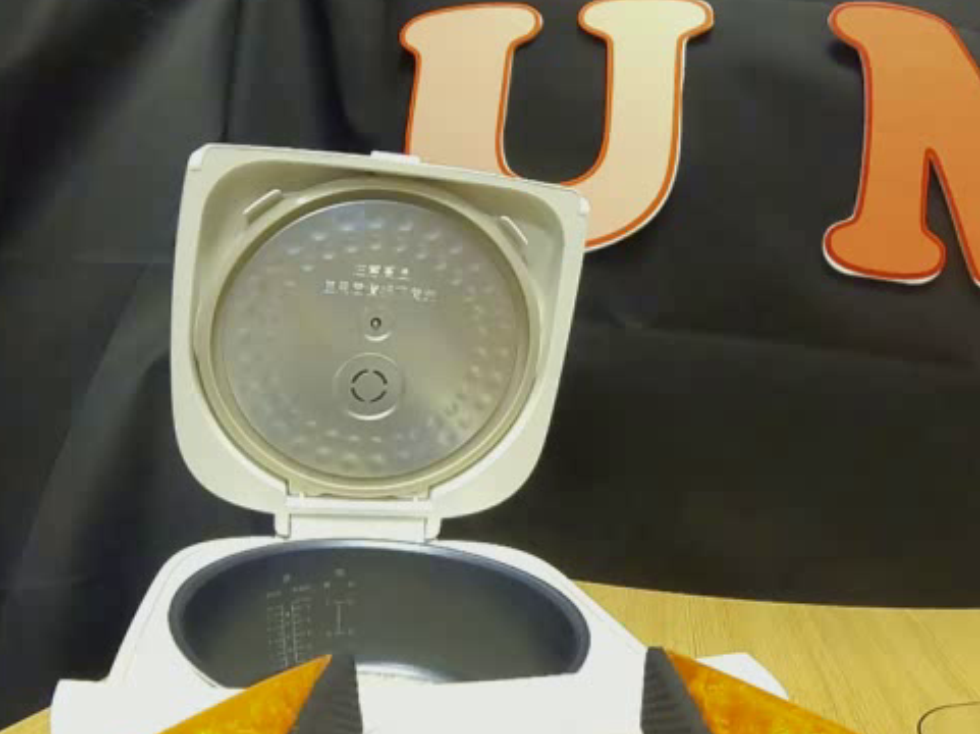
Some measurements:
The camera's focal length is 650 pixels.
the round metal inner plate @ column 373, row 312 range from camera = 37 centimeters.
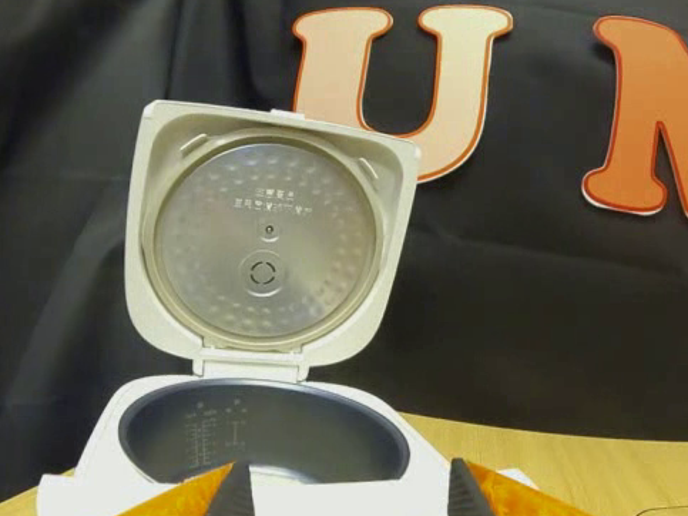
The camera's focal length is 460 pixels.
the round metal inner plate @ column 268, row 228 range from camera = 37 centimeters.
